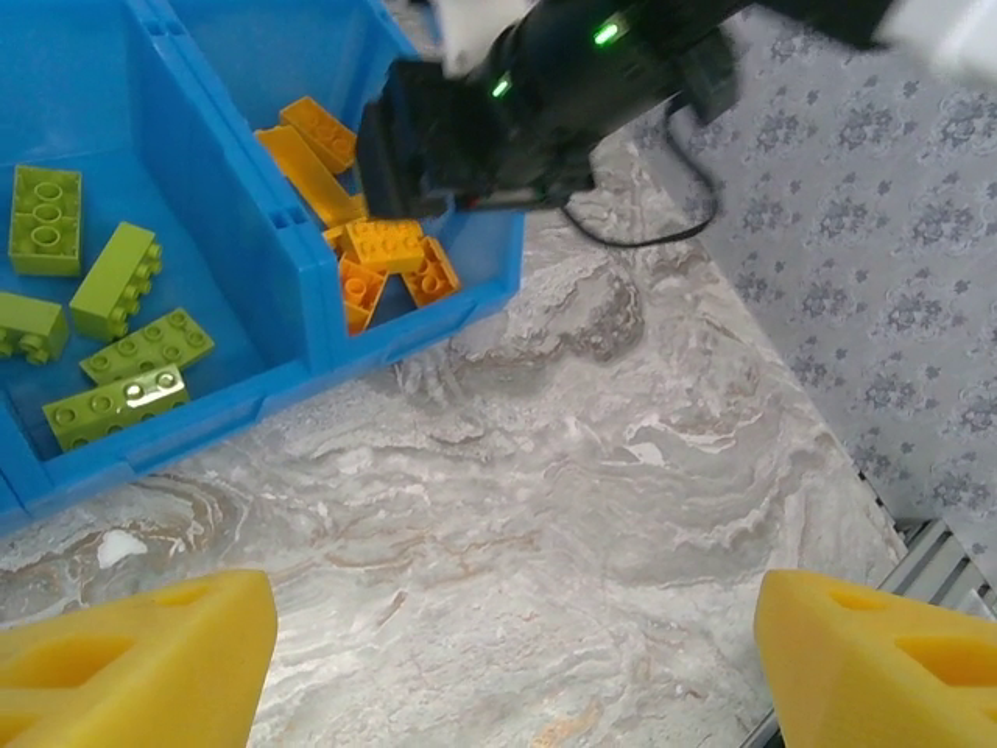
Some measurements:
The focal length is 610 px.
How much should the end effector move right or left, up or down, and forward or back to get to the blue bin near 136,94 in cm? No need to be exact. 23 left / 7 up / 34 forward
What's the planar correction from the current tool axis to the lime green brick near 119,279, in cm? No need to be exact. 22 left / 3 down
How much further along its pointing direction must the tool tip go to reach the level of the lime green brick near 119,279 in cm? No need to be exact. 26
